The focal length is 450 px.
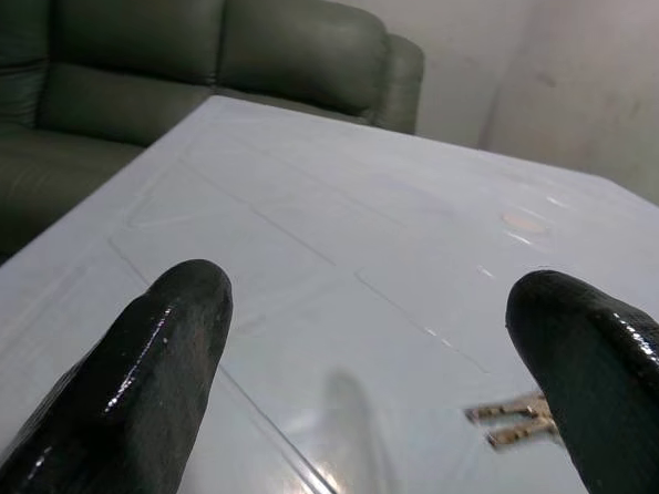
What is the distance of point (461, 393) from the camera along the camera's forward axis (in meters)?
0.204

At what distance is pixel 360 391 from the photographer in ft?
0.633

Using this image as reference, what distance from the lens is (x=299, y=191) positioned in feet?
1.356

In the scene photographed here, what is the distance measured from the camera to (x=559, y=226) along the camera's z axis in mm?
501

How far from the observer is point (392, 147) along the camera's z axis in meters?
0.697

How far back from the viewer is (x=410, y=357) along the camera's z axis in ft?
0.728

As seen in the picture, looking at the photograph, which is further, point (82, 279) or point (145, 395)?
point (82, 279)

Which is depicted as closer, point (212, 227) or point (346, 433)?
point (346, 433)

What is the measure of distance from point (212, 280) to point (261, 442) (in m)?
0.088

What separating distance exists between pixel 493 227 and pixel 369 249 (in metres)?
0.178

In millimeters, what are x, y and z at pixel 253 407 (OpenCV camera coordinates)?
(-29, 61, 172)

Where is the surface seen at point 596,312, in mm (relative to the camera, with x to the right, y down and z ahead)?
(45, 11, 75)

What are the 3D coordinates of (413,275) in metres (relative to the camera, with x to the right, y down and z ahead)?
(0.058, 0.019, 0.306)

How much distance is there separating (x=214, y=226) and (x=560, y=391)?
25.8cm

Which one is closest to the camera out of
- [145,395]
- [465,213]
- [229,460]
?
[145,395]

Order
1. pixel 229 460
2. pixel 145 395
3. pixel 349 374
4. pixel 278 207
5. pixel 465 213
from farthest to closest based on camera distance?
pixel 465 213 > pixel 278 207 > pixel 349 374 > pixel 229 460 > pixel 145 395

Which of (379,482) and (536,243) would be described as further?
(536,243)

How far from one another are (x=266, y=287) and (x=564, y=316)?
186mm

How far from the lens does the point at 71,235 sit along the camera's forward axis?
10.08 inches

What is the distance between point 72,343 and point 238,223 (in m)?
0.156

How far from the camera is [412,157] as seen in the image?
66.5cm

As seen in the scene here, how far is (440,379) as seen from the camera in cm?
21.1

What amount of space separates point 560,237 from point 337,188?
241mm
